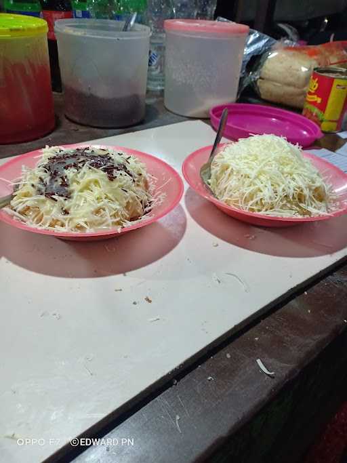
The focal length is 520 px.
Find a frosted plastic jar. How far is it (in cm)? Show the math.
Location: (103, 70)
Opposite edges: (89, 19), (118, 126)
Size in pixels = √((118 − 89)² + (126 − 19)²) = 111 px
Real size ≈ 18.1 cm
Depth = focal length × real size ÷ size in pixels = 520 × 18.1 ÷ 111 = 84.8 cm
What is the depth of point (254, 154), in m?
0.657
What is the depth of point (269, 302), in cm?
54.6
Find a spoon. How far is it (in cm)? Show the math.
Location: (213, 151)
Opposite edges: (204, 183), (226, 108)
Size in pixels = √((226 − 204)² + (183 − 108)²) = 78 px
Real size ≈ 10.1 cm
Depth = focal length × real size ÷ size in pixels = 520 × 10.1 ÷ 78 = 67.3 cm
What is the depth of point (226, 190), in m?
0.641
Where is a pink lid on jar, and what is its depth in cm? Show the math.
Location: (205, 26)
Opposite edges: (164, 24), (249, 29)
Size in pixels = √((249 − 164)² + (29 − 24)²) = 85 px
Real size ≈ 14.4 cm
Depth = focal length × real size ÷ size in pixels = 520 × 14.4 ÷ 85 = 88.1 cm
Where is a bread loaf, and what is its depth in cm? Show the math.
Location: (288, 68)
Opposite edges: (262, 66), (312, 69)
Size in pixels = √((312 − 262)² + (69 − 66)²) = 50 px
Real size ≈ 9.5 cm
Depth = focal length × real size ÷ size in pixels = 520 × 9.5 ÷ 50 = 98.8 cm
